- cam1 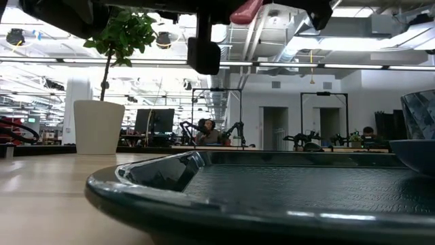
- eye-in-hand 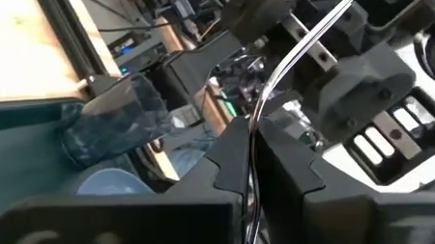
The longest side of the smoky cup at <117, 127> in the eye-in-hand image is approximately 0.129 meters.
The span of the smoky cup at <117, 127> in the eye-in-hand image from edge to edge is 0.074 meters.
